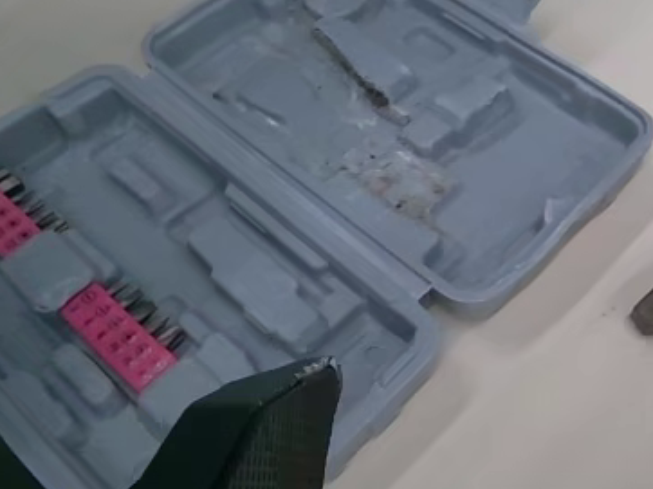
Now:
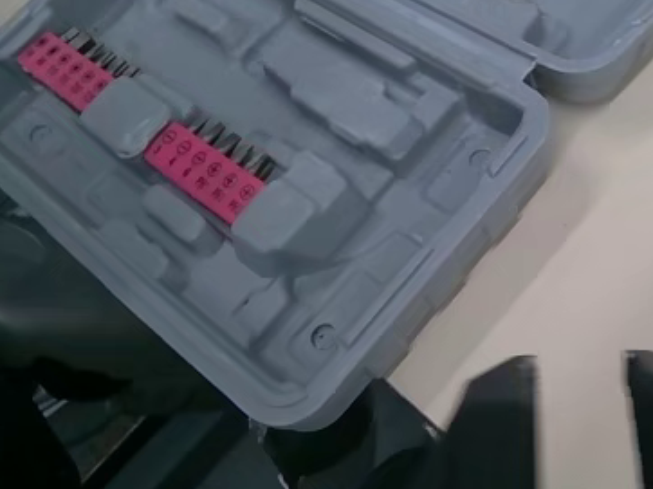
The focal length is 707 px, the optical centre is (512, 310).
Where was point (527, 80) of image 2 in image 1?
[422, 300]
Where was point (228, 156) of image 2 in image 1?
[143, 324]
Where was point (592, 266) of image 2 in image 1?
[459, 463]
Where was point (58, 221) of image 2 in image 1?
out of view
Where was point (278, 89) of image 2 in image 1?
[199, 265]
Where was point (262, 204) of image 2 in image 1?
[171, 379]
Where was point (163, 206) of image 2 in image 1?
[73, 365]
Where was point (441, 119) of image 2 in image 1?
[344, 318]
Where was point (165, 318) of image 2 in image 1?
[62, 479]
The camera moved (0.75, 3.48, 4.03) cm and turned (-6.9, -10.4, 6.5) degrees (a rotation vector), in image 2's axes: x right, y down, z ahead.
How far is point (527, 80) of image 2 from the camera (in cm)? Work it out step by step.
In image 1: (422, 300)
Lens distortion: small
Corrected for the turn = (422, 300) rotated by (6.9, 10.4, -6.5) degrees = (545, 218)
Shift in y = 218 - 80 = 138 px
Pixels from centre = 218 - 310 = -92 px
Depth = (focal length * move down - pixels from centre * move ahead) / shift = (707 * 3.48 - (-92) * 4.03) / 138 = (2460.36 - (-370.76)) / 138 = 2831.12 / 138 = 20.5 cm
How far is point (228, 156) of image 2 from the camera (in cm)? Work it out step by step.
In image 1: (143, 324)
Lens distortion: small
Corrected for the turn = (143, 324) rotated by (6.9, 10.4, -6.5) degrees = (292, 273)
Shift in y = 273 - 156 = 117 px
Pixels from centre = 273 - 310 = -37 px
Depth = (focal length * move down - pixels from centre * move ahead) / shift = (707 * 3.48 - (-37) * 4.03) / 117 = (2460.36 - (-149.11)) / 117 = 2609.47 / 117 = 22.3 cm
